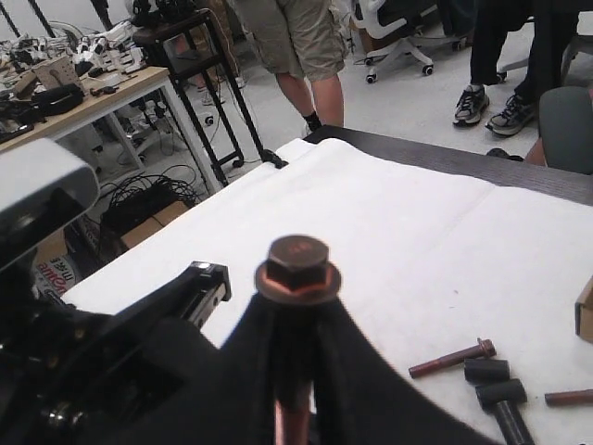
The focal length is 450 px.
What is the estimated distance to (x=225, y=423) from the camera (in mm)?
64

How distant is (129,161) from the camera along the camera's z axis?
3017 millimetres

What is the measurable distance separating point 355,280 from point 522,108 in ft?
5.838

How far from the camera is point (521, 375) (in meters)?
0.373

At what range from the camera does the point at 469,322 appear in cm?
42.9

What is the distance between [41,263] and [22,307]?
1.829 metres

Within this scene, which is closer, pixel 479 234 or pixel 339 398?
pixel 339 398

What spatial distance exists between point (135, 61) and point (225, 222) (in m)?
1.405

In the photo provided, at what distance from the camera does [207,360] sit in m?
0.164

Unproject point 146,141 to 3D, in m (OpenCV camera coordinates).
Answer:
(-1.010, -0.410, 3.084)

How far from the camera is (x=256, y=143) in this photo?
7.712ft

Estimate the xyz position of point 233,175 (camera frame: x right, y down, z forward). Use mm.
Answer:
(-337, -141, 2429)

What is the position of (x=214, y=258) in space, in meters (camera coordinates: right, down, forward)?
(-0.115, 0.079, 0.638)

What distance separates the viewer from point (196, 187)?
243.9 centimetres

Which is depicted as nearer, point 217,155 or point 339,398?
point 339,398

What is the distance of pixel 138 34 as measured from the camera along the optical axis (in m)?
1.859

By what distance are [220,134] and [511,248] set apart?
8.309 ft

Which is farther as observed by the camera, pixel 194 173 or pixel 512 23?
pixel 194 173

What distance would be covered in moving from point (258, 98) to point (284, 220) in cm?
278.3

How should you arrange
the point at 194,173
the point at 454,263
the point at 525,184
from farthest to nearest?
the point at 194,173 > the point at 525,184 > the point at 454,263

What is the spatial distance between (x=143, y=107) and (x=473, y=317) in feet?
9.106

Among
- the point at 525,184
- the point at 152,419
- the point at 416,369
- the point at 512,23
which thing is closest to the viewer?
the point at 152,419

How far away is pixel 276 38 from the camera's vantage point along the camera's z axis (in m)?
1.841
